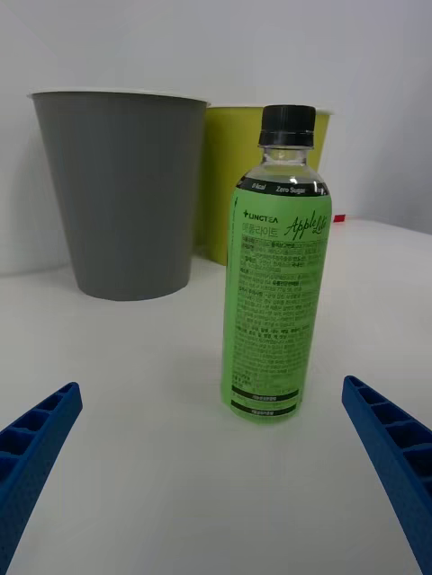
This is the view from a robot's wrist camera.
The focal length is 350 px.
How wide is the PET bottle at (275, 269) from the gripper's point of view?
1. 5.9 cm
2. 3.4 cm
1. 5.9 cm
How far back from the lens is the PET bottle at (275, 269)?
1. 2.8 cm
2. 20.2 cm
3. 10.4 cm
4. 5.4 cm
2. 20.2 cm
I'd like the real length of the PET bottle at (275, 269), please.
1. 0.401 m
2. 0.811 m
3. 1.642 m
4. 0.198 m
4. 0.198 m
